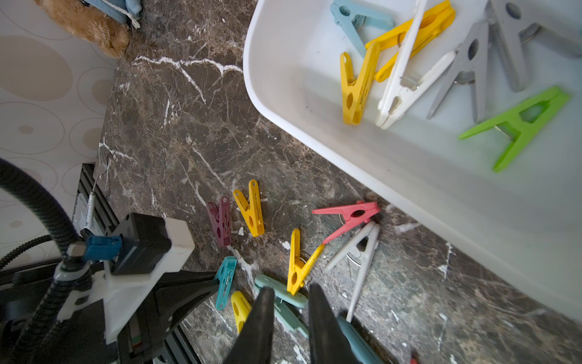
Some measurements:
> Sweeping the grey-teal clothespin at (350,13) closer to the grey peg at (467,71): fingers go on which side of the grey-teal clothespin at (350,13), left or right, in the camera view?
Left.
> To widen the gap between the grey peg and the red clothespin at (219,214) by moving only the grey peg, should it be shoved left or right in the image?
Right.
> If the gripper drifted off the red clothespin at (219,214) and ended up over the grey-teal clothespin at (350,13), which way did it drift, left or right?
Right.
